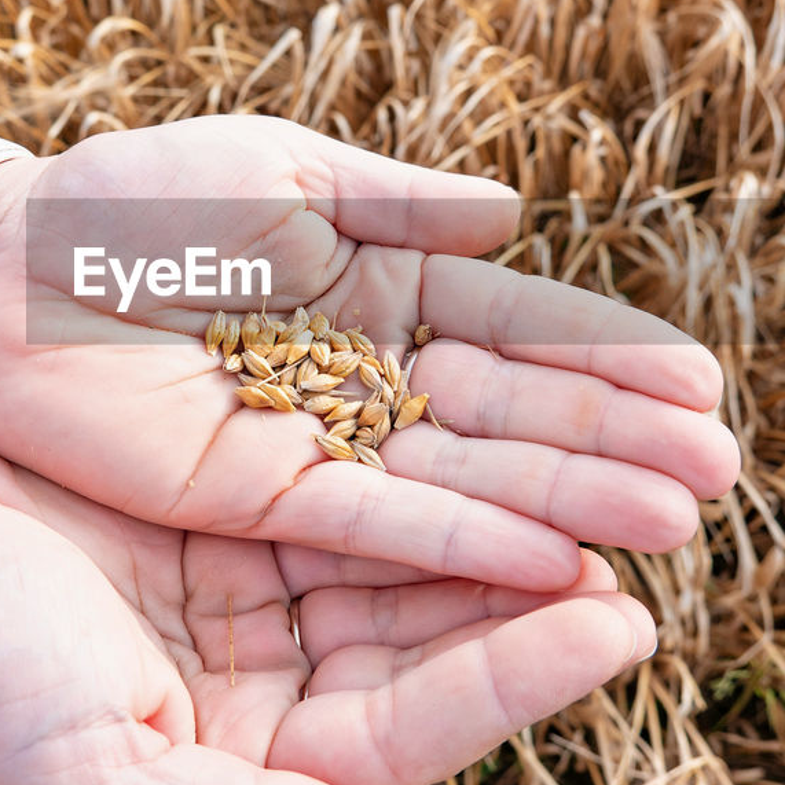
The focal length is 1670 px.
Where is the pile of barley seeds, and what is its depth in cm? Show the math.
Pixel: (322, 377)
Opposite edges: (204, 327), (435, 421)
Size in pixels = sqrt((435 - 204)^2 + (421 - 327)^2) = 249 px
Actual size: about 5.0 cm
Depth = focal length * actual size / size in pixels = 1670 * 5.0 / 249 = 33.5 cm
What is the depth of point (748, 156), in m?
0.454
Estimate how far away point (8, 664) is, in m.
0.268
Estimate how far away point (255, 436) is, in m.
0.322
